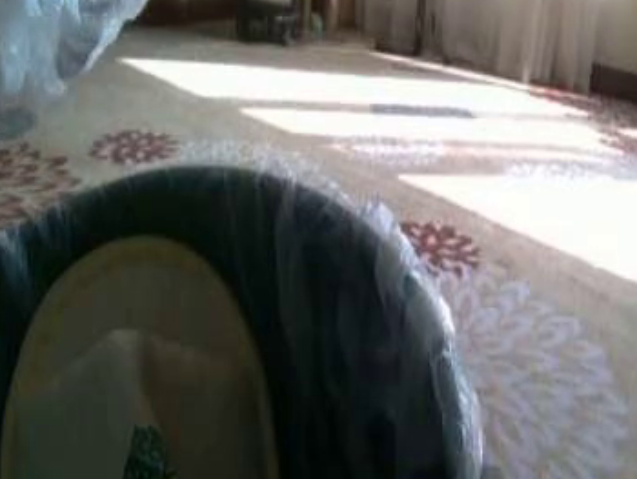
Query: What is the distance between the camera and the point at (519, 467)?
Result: ~2.3 feet.
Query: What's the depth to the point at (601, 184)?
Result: ~5.0 feet.
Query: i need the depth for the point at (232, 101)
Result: ~6.4 feet.
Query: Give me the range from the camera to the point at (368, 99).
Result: ~6.8 feet.
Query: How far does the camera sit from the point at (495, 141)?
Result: ~5.8 feet.
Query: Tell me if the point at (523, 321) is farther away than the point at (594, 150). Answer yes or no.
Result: No.
